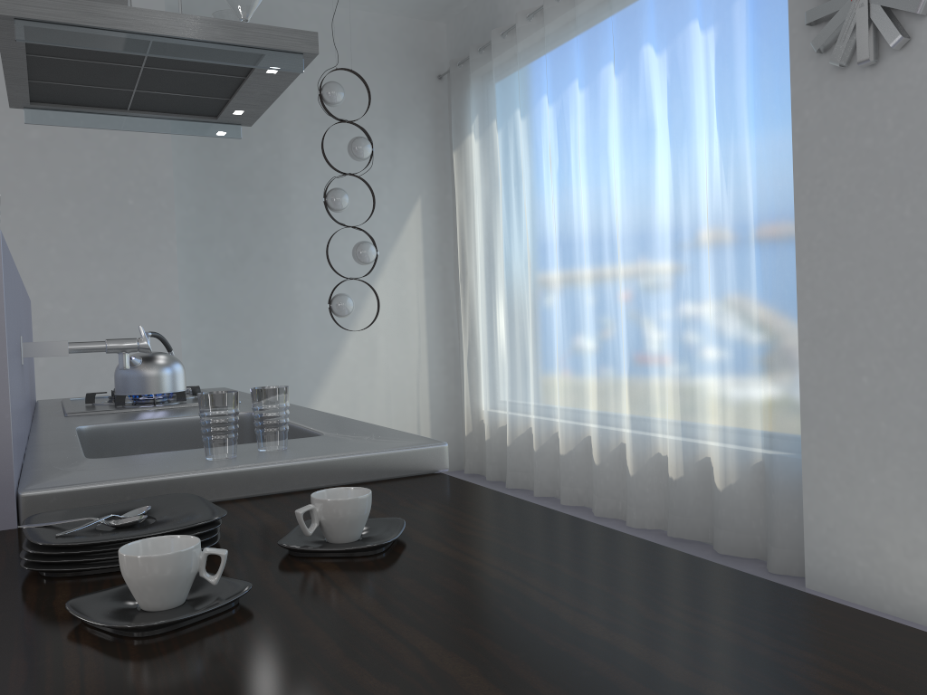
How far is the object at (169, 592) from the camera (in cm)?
81.2
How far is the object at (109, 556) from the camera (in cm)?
104.3
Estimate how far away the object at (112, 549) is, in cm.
104.3
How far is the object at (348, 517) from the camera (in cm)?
103.9
